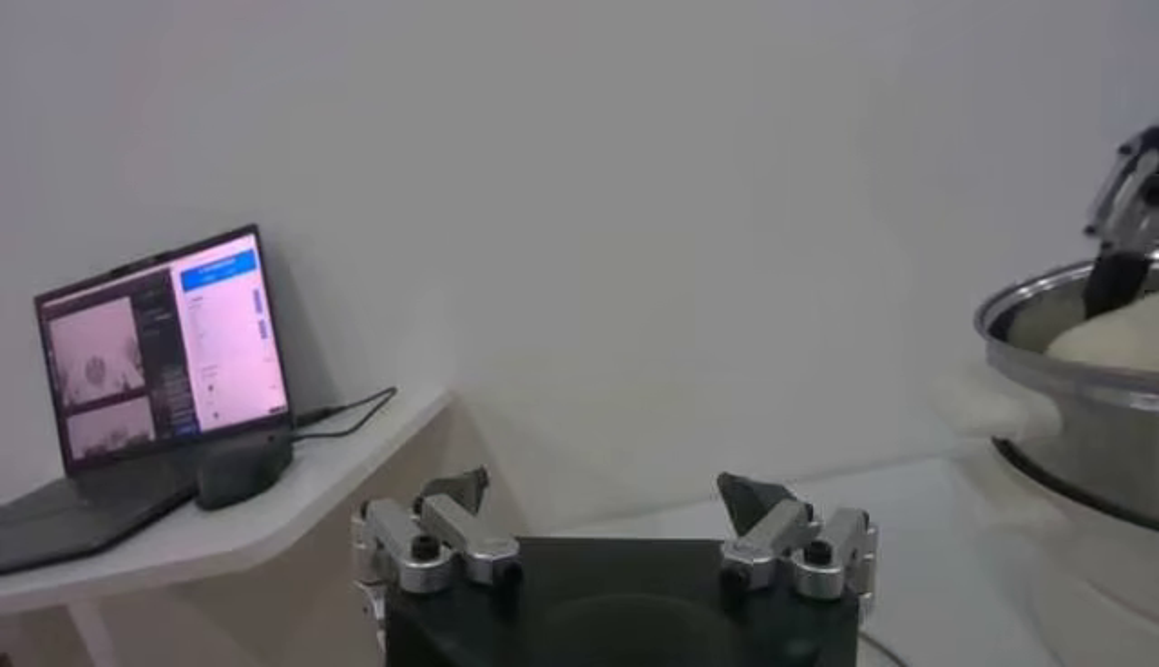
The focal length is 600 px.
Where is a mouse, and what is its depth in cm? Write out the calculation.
Position in the image: (239, 472)
Opposite edges: (198, 485), (292, 454)
Size in the image = √((292 - 198)² + (485 - 454)²) = 99 px
Physical size ≈ 8.3 cm
Distance = focal length · physical size / size in the image = 600 · 8.3 / 99 = 50.3 cm
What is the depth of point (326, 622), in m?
0.83
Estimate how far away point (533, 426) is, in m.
0.70
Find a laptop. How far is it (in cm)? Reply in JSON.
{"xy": [158, 334], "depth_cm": 74.0}
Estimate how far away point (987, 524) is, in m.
0.32
